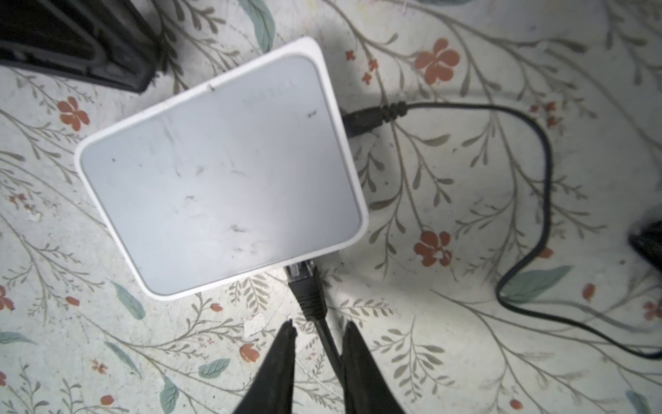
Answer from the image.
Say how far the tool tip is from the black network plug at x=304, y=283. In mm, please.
Roughly 20 mm.
